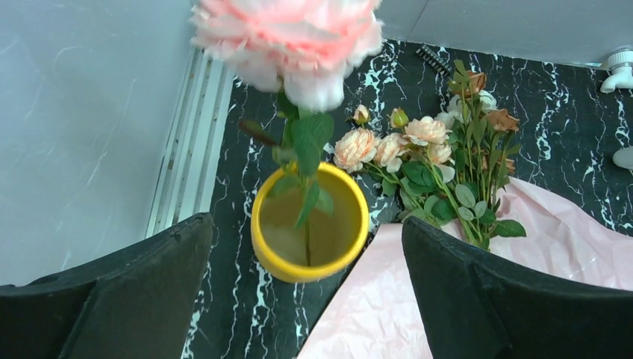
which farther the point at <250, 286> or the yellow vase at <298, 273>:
point at <250, 286>
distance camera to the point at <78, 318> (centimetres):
6.4
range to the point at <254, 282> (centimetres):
48.4
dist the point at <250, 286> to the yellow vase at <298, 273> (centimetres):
28.3
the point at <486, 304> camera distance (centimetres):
7.9
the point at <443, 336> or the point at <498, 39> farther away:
point at <498, 39>
